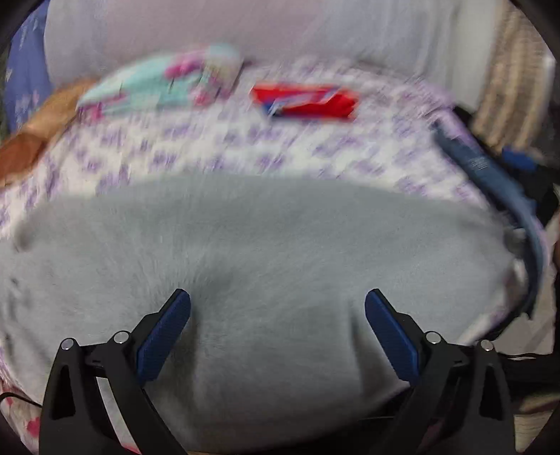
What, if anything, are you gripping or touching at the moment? Nothing clearly held; fingers open near fabric.
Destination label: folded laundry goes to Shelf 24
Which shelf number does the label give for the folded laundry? The label says the folded laundry goes to shelf 24.
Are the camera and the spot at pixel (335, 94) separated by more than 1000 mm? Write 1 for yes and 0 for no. 0
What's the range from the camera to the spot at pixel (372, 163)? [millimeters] 337
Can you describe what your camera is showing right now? A large piece of plain grey fabric is spread over a bed-like surface with a purple and white patterned cover, with a red item and other cloth-like things blurred behind it and two blue-tipped gripper fingers in front.
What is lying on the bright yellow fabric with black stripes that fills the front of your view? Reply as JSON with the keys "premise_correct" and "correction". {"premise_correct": false, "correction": "The fabric filling the front of the view is plain grey, not bright yellow with black stripes."}
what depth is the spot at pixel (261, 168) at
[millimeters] 280
